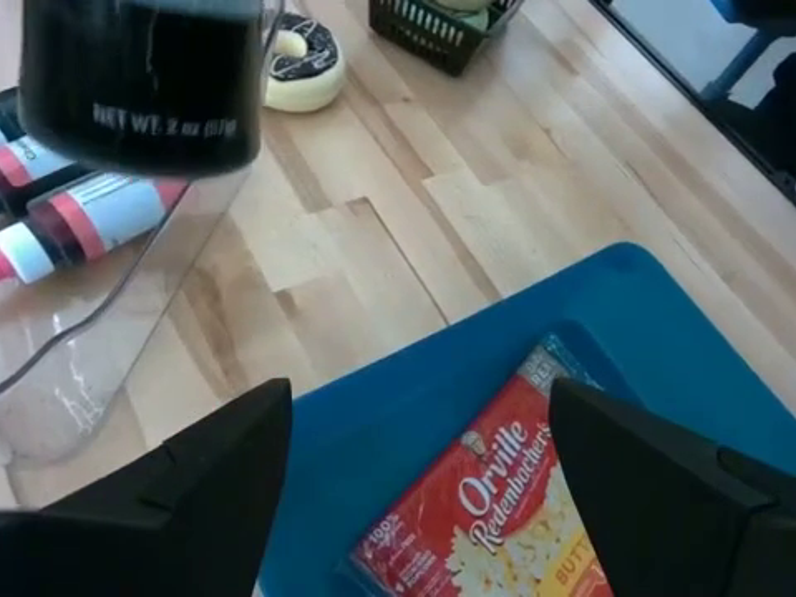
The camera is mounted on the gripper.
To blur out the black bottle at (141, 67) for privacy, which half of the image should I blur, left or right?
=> left
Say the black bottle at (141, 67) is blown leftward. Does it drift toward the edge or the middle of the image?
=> the edge
